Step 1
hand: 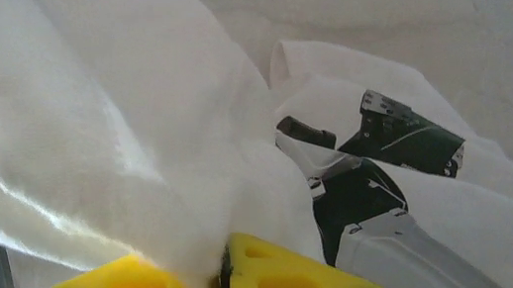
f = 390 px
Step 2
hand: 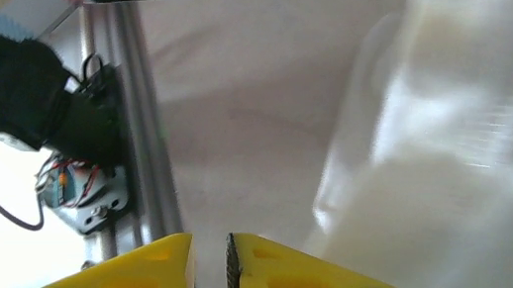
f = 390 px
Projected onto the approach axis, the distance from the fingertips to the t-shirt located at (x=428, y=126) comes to 13.7 cm.
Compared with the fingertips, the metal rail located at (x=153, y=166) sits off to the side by 5.1 cm to the left.
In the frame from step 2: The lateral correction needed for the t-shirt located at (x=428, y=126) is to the right.
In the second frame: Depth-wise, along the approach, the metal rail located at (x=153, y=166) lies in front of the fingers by 23.0 cm.
